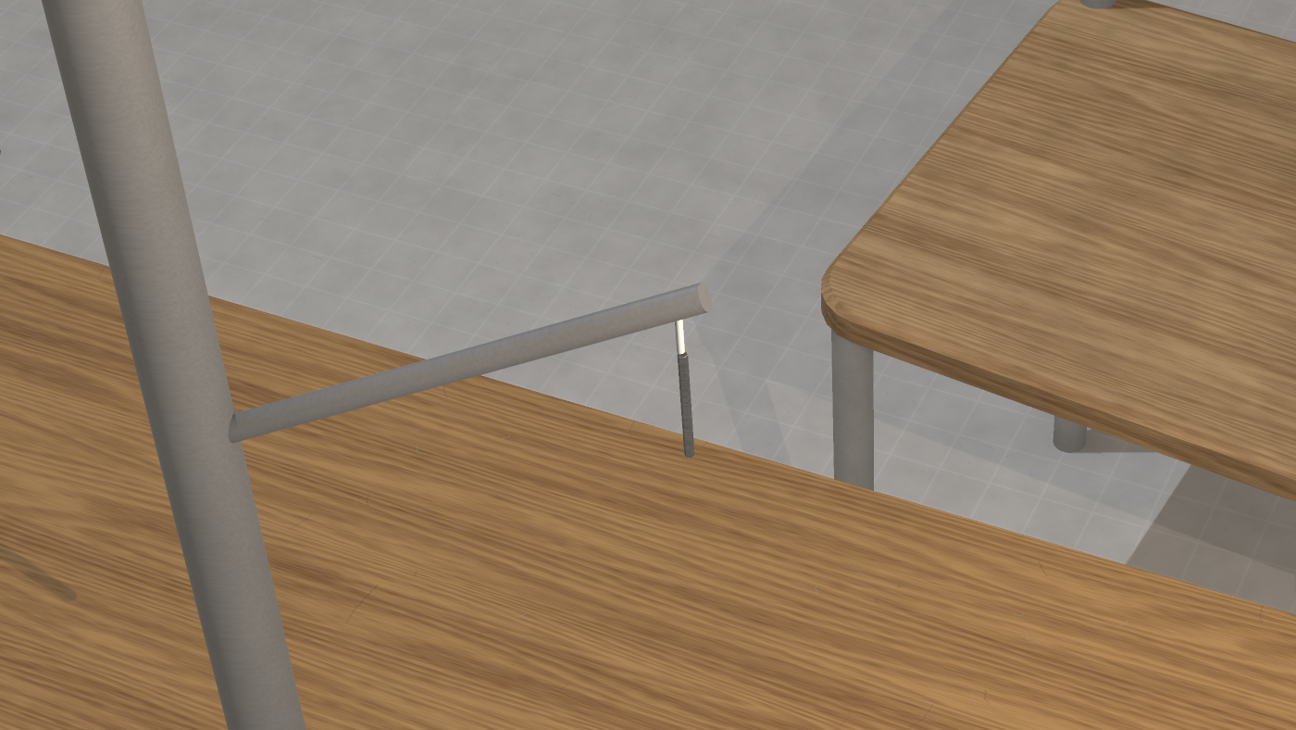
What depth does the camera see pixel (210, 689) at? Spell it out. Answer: One hundred fourteen centimetres
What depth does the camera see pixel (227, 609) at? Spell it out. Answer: Eighty-six centimetres
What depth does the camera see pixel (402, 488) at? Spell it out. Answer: One hundred twenty-two centimetres
